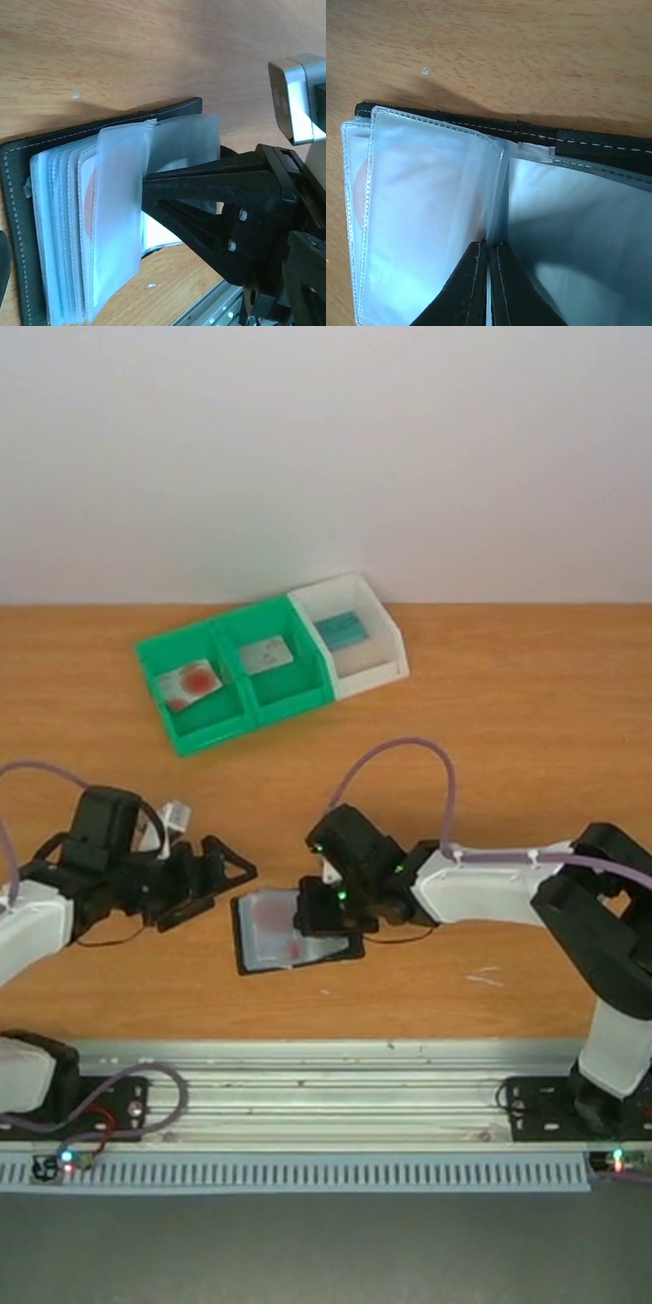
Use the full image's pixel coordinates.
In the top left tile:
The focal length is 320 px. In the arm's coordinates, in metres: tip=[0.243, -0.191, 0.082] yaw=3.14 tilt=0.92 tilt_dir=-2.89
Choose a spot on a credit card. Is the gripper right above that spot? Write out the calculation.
Credit card: at (88, 183)
Spot straight below the gripper: (23, 188)
Gap right in the picture ~ 0.028 m
Gap up in the picture ~ -0.004 m
Picture right, in the arm's axes = (cos(yaw), sin(yaw)) = (cos(3.14), sin(3.14)) = (-1.000, 0.002)
Picture up, in the arm's axes = (-sin(yaw), cos(yaw)) = (-0.002, -1.000)
Move = gap right * picture right + gap up * picture up = 0.028 * (-1.000, 0.002) + (-0.004) * (-0.002, -1.000) = (-0.028, 0.004) m
Goal = tip + move = (0.243, -0.191) + (-0.028, 0.004) = (0.215, -0.187) m
Distance to move = sqrt((-0.028)**2 + 0.004**2) = 0.028 m
Lined up (within 0.02 m)? 0.028 >= 0.02, so no
